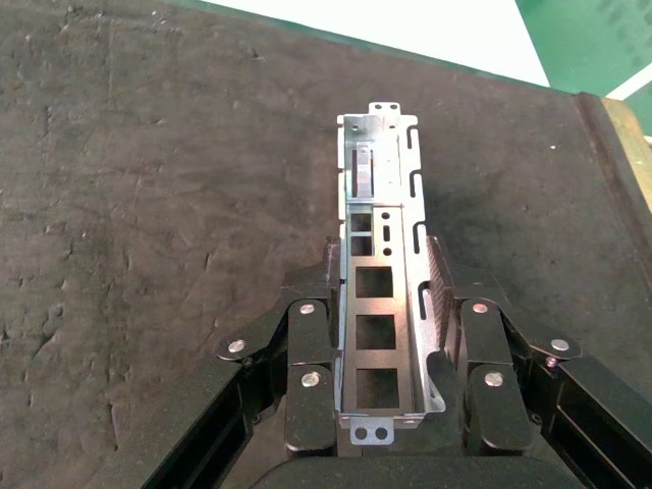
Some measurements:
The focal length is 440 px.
the surface at (495, 259) to the surface at (310, 437) straight line (cm): 18.1
sensor-to-surface at (332, 148) distance (cm): 22.1
viewer distance to the surface at (442, 225) (cm): 22.7
the surface at (581, 437) z distance from camera (cm): 9.2
nearest pick (the surface at (310, 437), the surface at (415, 109)): surface at (310, 437)
